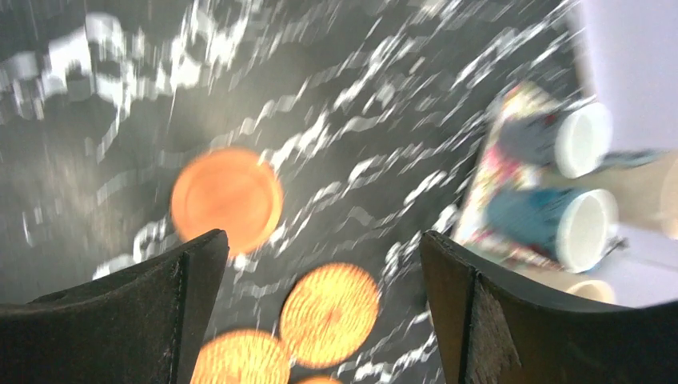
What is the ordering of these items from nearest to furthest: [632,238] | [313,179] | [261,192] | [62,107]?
[62,107] < [261,192] < [313,179] < [632,238]

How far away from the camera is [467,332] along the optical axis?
0.096m

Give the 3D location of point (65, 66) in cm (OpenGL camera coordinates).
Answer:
(-18.4, 8.7, -23.1)

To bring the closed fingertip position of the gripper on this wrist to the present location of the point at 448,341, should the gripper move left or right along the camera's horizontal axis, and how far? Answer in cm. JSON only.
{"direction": "right", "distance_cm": 4.3}

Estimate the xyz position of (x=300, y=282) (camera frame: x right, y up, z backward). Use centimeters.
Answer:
(-3.7, -8.3, -32.9)

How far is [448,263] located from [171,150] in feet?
0.765

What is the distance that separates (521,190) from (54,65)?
0.438 meters

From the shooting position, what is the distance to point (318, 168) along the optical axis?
32.1 cm

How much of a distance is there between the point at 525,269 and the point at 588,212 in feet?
0.288

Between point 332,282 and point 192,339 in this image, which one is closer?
point 192,339

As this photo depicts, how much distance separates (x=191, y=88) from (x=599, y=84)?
0.526 meters

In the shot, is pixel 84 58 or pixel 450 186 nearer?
pixel 84 58

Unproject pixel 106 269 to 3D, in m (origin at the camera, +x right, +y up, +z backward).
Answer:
(-0.177, -0.056, -0.261)

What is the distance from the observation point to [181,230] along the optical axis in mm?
278

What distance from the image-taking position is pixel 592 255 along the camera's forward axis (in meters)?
0.349

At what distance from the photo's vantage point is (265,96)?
290mm

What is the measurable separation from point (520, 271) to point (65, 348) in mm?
352

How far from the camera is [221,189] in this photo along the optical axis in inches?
11.26

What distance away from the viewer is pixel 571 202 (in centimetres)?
32.6

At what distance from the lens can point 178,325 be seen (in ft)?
0.341

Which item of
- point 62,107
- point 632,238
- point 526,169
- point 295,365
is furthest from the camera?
point 632,238

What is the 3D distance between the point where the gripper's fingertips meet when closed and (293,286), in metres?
0.197

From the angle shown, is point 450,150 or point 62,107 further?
point 450,150

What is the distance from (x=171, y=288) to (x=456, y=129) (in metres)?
0.351

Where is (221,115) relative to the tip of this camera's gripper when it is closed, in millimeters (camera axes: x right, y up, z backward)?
(-87, 82, -129)

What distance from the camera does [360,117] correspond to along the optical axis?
1.087 ft

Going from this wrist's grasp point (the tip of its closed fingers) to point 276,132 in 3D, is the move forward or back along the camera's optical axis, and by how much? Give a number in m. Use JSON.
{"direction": "forward", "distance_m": 0.150}
